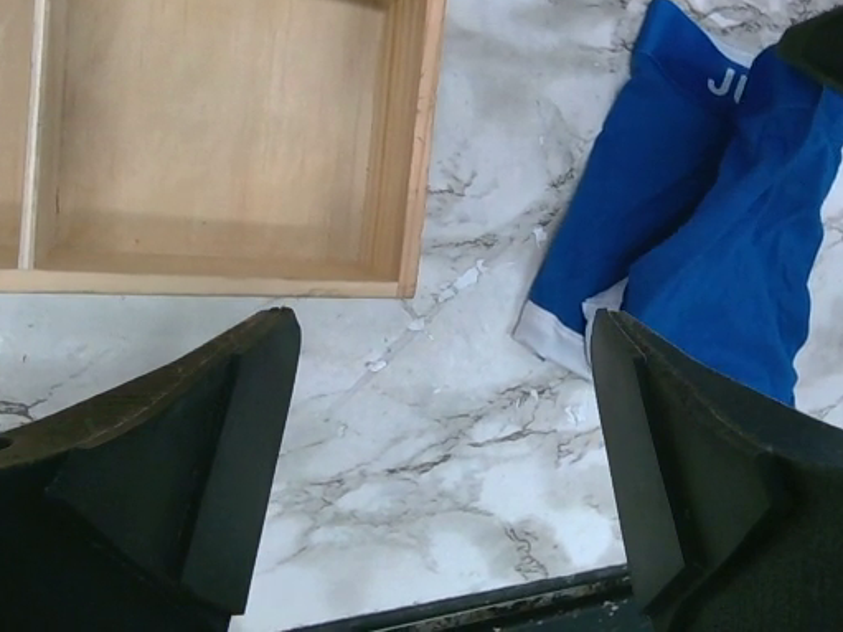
Query: Hey, is the hand aimed at the wooden tray @ 190,80 to within about 0.05 meters? (Y/N)
Result: N
Query: Would the wooden tray @ 190,80 remain out ahead of the end effector after it moves 0.054 meters forward? (Y/N)
Result: Y
